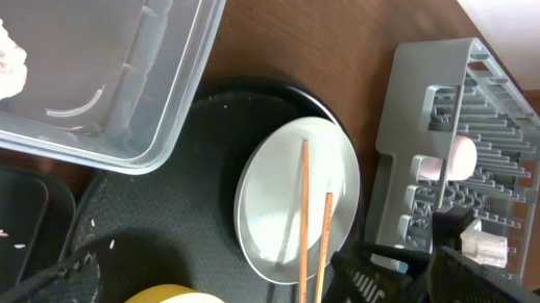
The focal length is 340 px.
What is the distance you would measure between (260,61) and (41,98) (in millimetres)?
197

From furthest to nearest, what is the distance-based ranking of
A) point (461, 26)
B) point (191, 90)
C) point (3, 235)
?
point (461, 26) > point (3, 235) > point (191, 90)

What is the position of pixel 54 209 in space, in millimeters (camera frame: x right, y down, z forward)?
(-151, 41, 234)

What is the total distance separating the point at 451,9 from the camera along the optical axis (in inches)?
24.03

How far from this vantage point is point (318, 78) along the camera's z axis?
1.325 feet

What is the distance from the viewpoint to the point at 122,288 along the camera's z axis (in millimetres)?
274

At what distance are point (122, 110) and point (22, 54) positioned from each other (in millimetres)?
93

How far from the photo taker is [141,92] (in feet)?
0.85

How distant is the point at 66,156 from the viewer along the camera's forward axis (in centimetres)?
15.1

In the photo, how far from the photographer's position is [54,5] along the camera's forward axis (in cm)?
22.3

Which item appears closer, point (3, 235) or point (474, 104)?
point (3, 235)

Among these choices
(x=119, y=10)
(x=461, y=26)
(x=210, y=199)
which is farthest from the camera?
(x=461, y=26)

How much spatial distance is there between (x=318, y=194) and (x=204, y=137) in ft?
0.56

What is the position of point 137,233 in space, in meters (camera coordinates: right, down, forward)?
(-0.109, 0.068, 0.278)

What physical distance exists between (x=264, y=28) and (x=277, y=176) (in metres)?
0.16

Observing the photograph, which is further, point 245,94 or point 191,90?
point 245,94

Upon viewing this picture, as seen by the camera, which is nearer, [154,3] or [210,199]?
[154,3]

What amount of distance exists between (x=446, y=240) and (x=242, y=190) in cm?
18.1

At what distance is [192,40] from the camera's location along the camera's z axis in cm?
19.1

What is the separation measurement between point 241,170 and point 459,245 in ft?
0.65

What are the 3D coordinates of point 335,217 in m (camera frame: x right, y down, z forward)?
(0.083, 0.084, 0.435)

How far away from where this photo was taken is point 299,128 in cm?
37.2

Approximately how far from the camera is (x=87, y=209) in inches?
9.79
